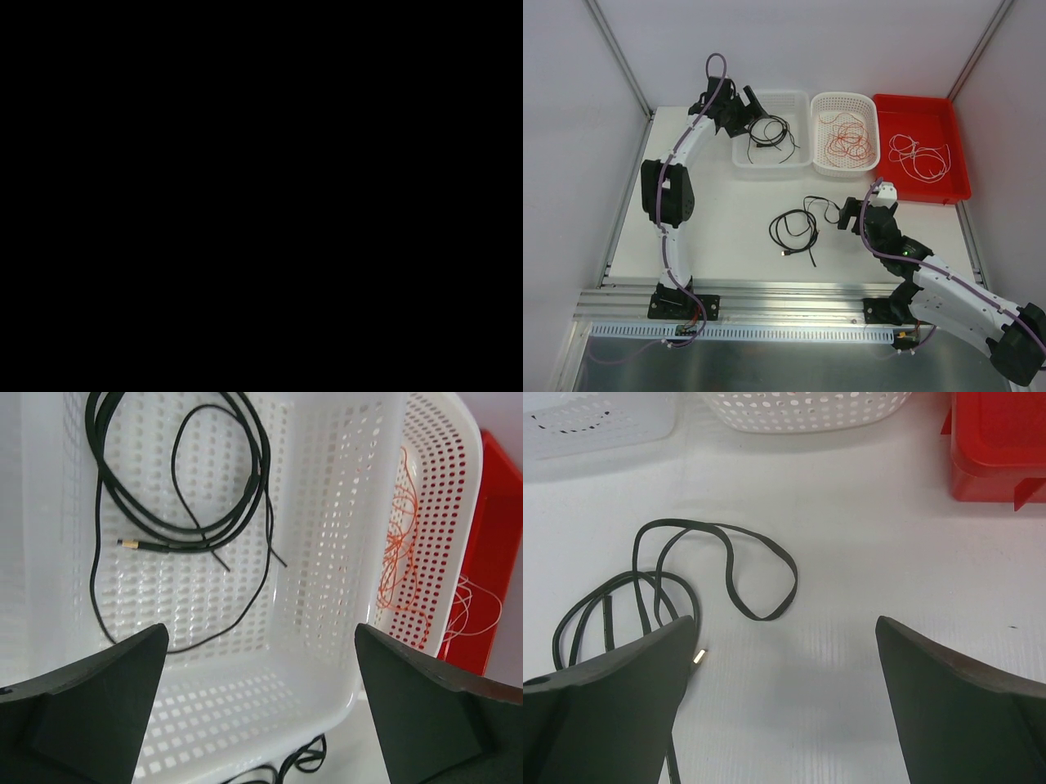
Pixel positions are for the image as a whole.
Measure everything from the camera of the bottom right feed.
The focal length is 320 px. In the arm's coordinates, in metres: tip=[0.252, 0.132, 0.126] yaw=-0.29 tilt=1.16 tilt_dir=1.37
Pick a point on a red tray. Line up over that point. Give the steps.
Red tray: at (997, 449)
Spot straight below the gripper: (815, 650)
Offset right in the picture ≈ 0.121 m
Offset up in the picture ≈ 0.106 m
Picture right, in the arm's axes = (cos(yaw), sin(yaw)) = (cos(-0.29), sin(-0.29)) = (0.958, -0.286)
Picture up, in the arm's axes = (-sin(yaw), cos(yaw)) = (0.286, 0.958)
Move = offset right × picture right + offset up × picture up = 0.121 × (0.958, -0.286) + 0.106 × (0.286, 0.958) = (0.146, 0.067) m
Goal = tip + move = (0.252, 0.132) + (0.146, 0.067) = (0.398, 0.199) m
Distance to move = √(0.146² + 0.067²) = 0.161 m
Already lined up (within 0.02 m)? 0.161 ≥ 0.02, so no
